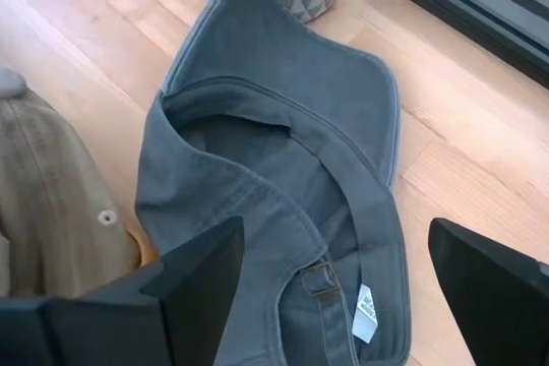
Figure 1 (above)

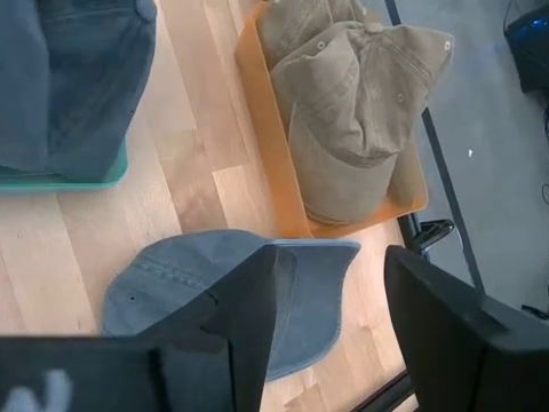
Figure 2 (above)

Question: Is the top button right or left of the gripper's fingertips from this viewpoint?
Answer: right

